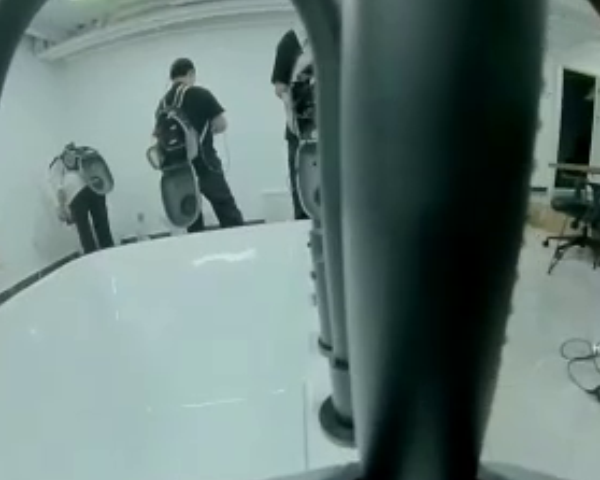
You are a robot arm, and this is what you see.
<question>Give me the range from the camera to point (229, 407). Reply in plain English.</question>
<answer>The distance from the camera to point (229, 407) comes out to 0.89 m.</answer>
<question>For point (269, 459) and point (545, 184), which is farther from the camera? Reply in plain English.</question>
<answer>Seen from the camera, of point (269, 459) and point (545, 184) the further one is point (545, 184).</answer>
<question>quick check: point (237, 231) or point (117, 233) closer to cam? Reply in plain English.</question>
<answer>Between point (117, 233) and point (237, 231), the nearer to the camera turns out to be point (237, 231).</answer>
